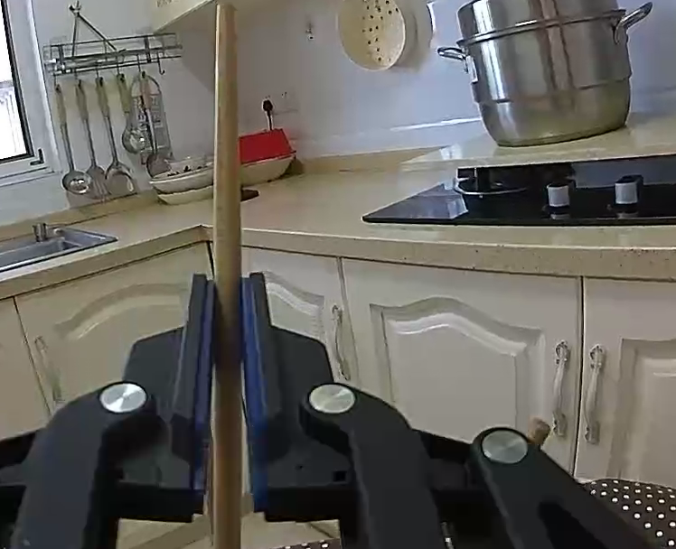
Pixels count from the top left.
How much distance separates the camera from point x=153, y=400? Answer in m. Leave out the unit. 0.082
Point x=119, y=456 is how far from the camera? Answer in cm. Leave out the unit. 7.4
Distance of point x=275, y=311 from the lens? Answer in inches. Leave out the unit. 42.7
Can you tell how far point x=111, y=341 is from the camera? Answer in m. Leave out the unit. 1.058
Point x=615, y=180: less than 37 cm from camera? No.
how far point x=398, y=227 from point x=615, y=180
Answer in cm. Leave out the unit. 33.6
